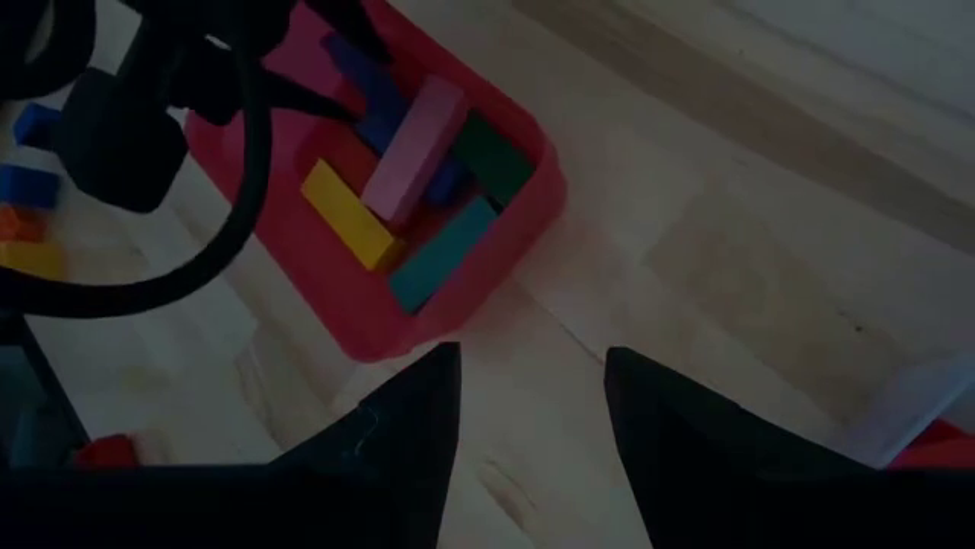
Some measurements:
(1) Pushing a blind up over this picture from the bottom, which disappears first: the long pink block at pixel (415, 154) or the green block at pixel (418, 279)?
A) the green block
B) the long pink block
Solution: A
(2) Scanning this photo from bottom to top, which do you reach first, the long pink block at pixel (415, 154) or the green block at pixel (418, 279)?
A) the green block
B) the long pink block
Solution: A
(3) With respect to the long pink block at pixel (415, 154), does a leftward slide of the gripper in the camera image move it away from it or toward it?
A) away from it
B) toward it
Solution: B
